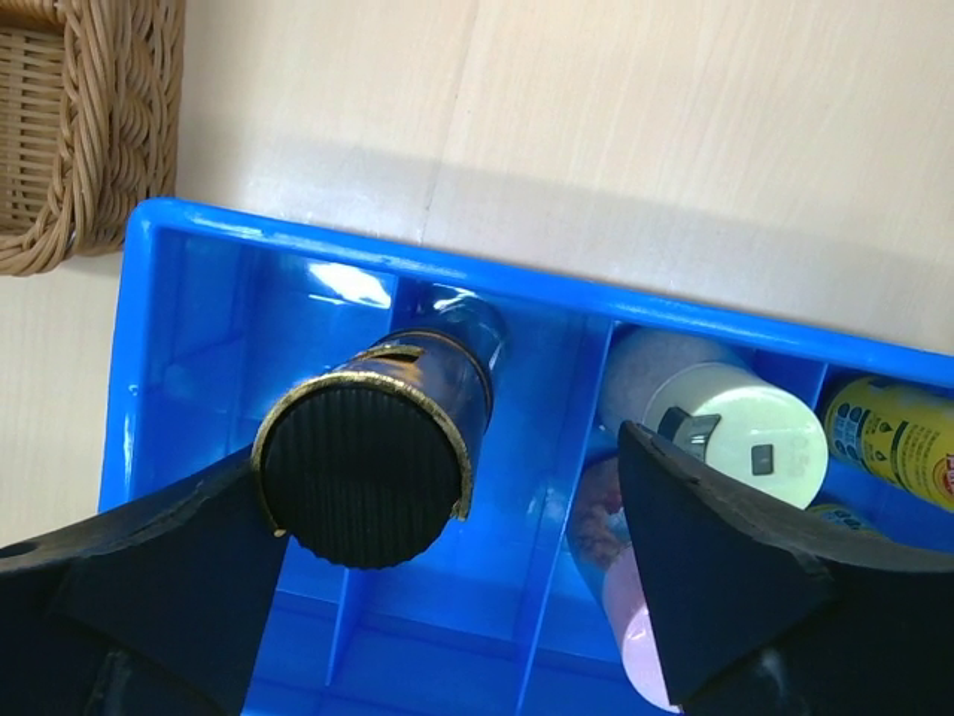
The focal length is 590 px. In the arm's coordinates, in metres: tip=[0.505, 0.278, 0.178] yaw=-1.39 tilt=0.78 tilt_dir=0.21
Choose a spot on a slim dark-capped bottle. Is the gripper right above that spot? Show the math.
Slim dark-capped bottle: pixel (374, 470)
Where the gripper would land: (459, 438)
Error right in the picture ≈ -0.013 m
Error up in the picture ≈ 0.003 m
Picture right, in the arm's axes = (cos(yaw), sin(yaw)) = (cos(-1.39), sin(-1.39)) = (0.180, -0.984)
Picture up, in the arm's axes = (-sin(yaw), cos(yaw)) = (0.984, 0.180)
Move = error right × picture right + error up × picture up = -0.013 × (0.180, -0.984) + 0.003 × (0.984, 0.180) = (0.001, 0.013) m
Target = tip + move = (0.505, 0.278) + (0.001, 0.013) = (0.506, 0.291) m
Distance to move = √(0.001² + 0.013²) = 0.013 m
Lined up (within 0.02 m)? 0.013 < 0.02, so yes
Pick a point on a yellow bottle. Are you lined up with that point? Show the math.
Yellow bottle: pixel (895, 433)
Where the gripper would land: (459, 438)
Error right in the picture ≈ 0.159 m
Error up in the picture ≈ -0.016 m
Picture right, in the arm's axes = (cos(yaw), sin(yaw)) = (cos(-1.39), sin(-1.39)) = (0.180, -0.984)
Picture up, in the arm's axes = (-sin(yaw), cos(yaw)) = (0.984, 0.180)
Move = error right × picture right + error up × picture up = 0.159 × (0.180, -0.984) + (-0.016) × (0.984, 0.180) = (0.013, -0.159) m
Target = tip + move = (0.505, 0.278) + (0.013, -0.159) = (0.518, 0.119) m
Distance to move = √(0.013² + (-0.159)²) = 0.160 m
Lined up (within 0.02 m)? 0.160 ≥ 0.02, so no
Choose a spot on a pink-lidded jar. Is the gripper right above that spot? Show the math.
Pink-lidded jar: pixel (634, 643)
Where the gripper would land: (459, 438)
Error right in the picture ≈ 0.052 m
Error up in the picture ≈ -0.072 m
Picture right, in the arm's axes = (cos(yaw), sin(yaw)) = (cos(-1.39), sin(-1.39)) = (0.180, -0.984)
Picture up, in the arm's axes = (-sin(yaw), cos(yaw)) = (0.984, 0.180)
Move = error right × picture right + error up × picture up = 0.052 × (0.180, -0.984) + (-0.072) × (0.984, 0.180) = (-0.061, -0.064) m
Target = tip + move = (0.505, 0.278) + (-0.061, -0.064) = (0.444, 0.214) m
Distance to move = √((-0.061)² + (-0.064)²) = 0.088 m
Lined up (within 0.02 m)? 0.088 ≥ 0.02, so no
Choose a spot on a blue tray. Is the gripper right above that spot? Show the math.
Blue tray: pixel (225, 299)
Where the gripper would land: (459, 438)
Error right in the picture ≈ -0.110 m
Error up in the picture ≈ 0.038 m
Picture right, in the arm's axes = (cos(yaw), sin(yaw)) = (cos(-1.39), sin(-1.39)) = (0.180, -0.984)
Picture up, in the arm's axes = (-sin(yaw), cos(yaw)) = (0.984, 0.180)
Move = error right × picture right + error up × picture up = -0.110 × (0.180, -0.984) + 0.038 × (0.984, 0.180) = (0.018, 0.115) m
Target = tip + move = (0.505, 0.278) + (0.018, 0.115) = (0.523, 0.393) m
Distance to move = √(0.018² + 0.115²) = 0.116 m
Lined up (within 0.02 m)? 0.116 ≥ 0.02, so no
